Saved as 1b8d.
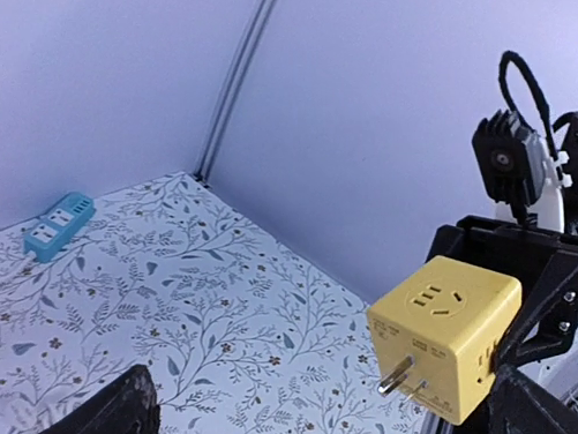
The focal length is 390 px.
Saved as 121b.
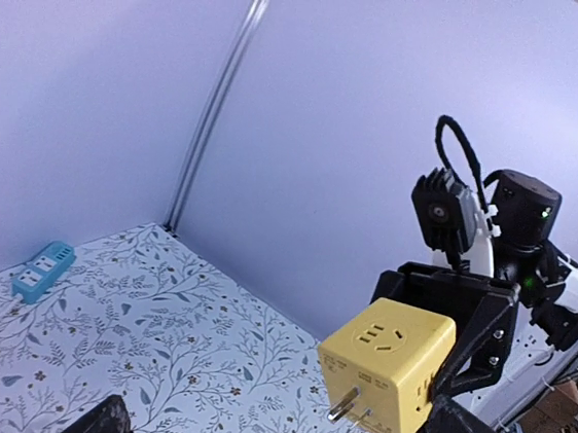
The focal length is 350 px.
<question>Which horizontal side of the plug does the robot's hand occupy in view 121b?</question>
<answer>left</answer>
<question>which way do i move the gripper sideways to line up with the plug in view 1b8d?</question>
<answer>right</answer>
